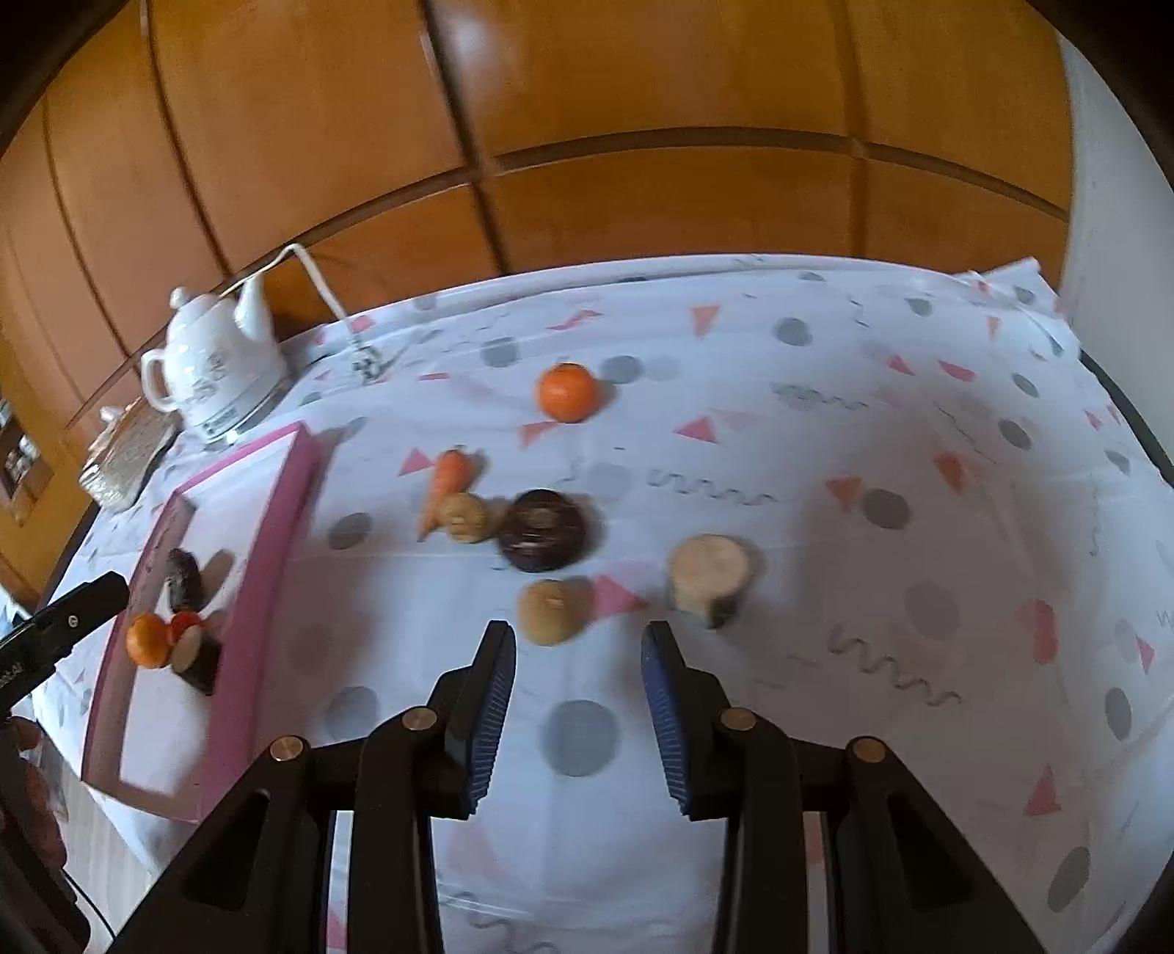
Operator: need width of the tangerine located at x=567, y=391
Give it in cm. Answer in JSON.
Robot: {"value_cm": 4.3}
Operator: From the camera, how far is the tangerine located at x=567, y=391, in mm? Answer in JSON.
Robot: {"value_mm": 272}
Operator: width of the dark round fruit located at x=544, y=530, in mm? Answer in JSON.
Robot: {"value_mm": 43}
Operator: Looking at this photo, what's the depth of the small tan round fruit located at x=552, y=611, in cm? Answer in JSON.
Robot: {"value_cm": 17.7}
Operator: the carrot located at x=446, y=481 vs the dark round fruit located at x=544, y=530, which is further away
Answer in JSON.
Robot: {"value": "carrot"}
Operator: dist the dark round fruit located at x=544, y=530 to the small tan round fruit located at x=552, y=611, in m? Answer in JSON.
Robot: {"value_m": 0.041}
